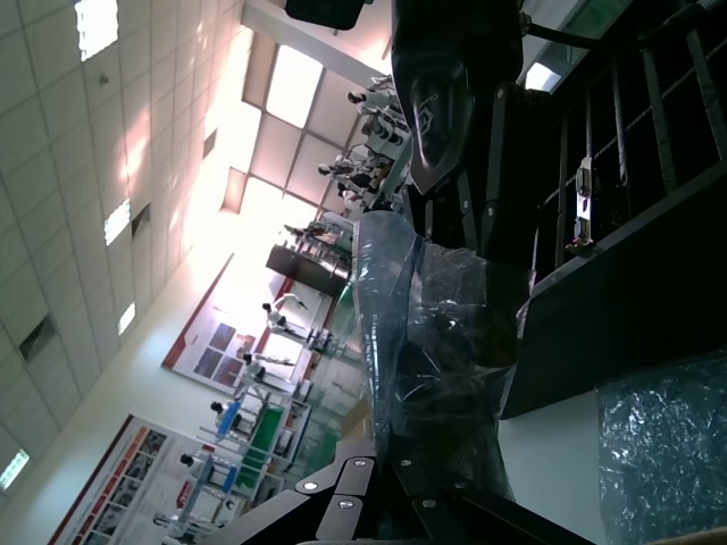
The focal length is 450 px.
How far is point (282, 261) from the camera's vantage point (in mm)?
8350

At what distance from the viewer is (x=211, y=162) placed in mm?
8212

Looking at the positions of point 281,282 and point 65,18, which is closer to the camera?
point 65,18

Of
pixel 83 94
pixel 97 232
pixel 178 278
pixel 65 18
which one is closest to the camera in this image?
pixel 65 18

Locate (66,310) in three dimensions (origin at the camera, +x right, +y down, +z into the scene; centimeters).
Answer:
(-366.0, 49.7, 549.0)

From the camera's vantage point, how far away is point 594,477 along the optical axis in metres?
0.433

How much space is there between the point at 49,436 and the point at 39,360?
1685 millimetres

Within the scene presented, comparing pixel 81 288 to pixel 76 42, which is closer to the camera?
pixel 76 42

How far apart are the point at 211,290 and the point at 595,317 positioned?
854.3 cm

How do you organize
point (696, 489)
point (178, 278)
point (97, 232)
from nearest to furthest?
point (696, 489) → point (97, 232) → point (178, 278)

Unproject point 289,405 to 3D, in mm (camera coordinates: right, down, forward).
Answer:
(-1054, 1994, 6559)

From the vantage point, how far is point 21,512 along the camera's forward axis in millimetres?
5900

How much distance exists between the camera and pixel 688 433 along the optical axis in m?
0.338

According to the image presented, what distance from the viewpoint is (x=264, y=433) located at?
20.560ft

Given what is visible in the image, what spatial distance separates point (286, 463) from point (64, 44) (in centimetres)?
544.3

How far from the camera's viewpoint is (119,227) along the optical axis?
5940mm

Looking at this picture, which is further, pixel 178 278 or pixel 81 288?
pixel 178 278

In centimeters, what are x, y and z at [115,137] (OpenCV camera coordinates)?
(-279.7, -151.4, 503.6)

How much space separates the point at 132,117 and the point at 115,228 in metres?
1.516

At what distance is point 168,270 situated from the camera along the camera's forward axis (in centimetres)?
825.3

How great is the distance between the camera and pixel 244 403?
21.790ft

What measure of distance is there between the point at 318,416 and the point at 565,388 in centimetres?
603.0

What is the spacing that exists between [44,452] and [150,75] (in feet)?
17.917
